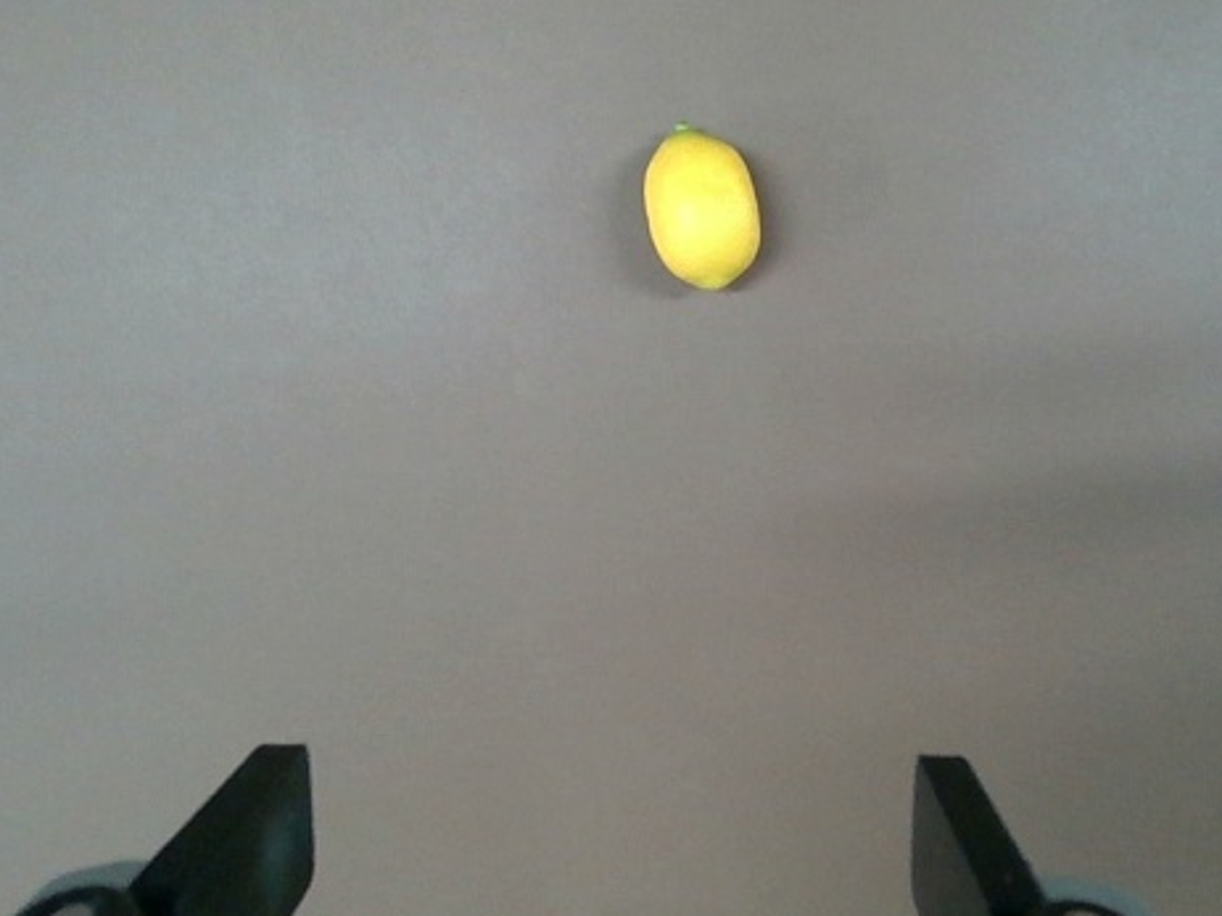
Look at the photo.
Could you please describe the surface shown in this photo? A plain, smooth grey surface
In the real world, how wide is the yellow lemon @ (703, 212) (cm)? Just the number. 6.4
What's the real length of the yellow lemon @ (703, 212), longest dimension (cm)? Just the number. 9.5
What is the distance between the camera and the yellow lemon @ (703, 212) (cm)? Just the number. 55.3
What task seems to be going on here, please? The gripper appears to be getting ready to pick up a lemon.
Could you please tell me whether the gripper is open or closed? The gripper is open, with its two dark fingers set wide apart.
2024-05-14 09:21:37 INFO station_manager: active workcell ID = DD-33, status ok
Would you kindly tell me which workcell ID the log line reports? The log line reports the active workcell ID as DD-33.
